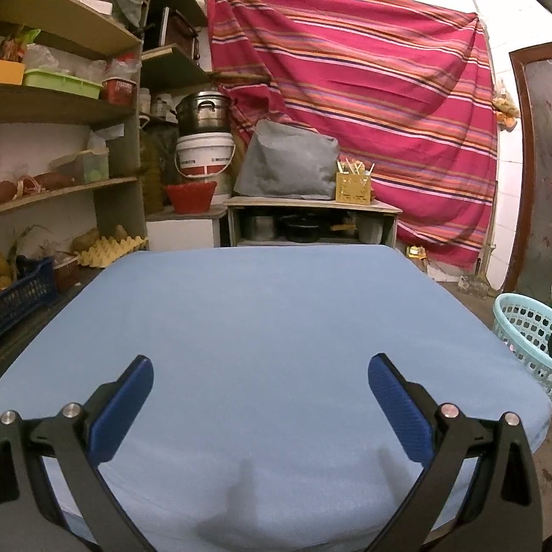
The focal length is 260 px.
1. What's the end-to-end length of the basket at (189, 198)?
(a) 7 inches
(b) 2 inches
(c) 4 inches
a
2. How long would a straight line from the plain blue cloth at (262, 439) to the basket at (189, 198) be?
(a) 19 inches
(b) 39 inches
b
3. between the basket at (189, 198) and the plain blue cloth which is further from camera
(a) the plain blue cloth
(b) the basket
b
